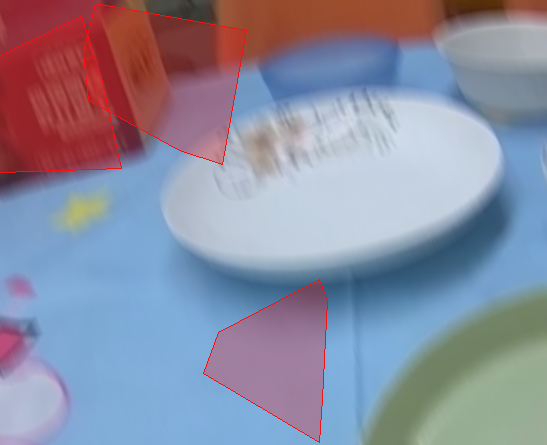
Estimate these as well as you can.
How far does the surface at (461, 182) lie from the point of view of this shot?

31.3 centimetres.

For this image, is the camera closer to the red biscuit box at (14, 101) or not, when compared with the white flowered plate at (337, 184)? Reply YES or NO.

NO.

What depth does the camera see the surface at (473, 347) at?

21.5 centimetres.

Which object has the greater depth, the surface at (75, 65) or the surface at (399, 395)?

The surface at (75, 65).

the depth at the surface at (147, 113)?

48.2 centimetres.

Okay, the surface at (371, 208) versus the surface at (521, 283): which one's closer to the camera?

The surface at (521, 283).

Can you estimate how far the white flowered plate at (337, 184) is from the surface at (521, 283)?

13.1 centimetres.

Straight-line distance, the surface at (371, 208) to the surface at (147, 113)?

23.4 centimetres.

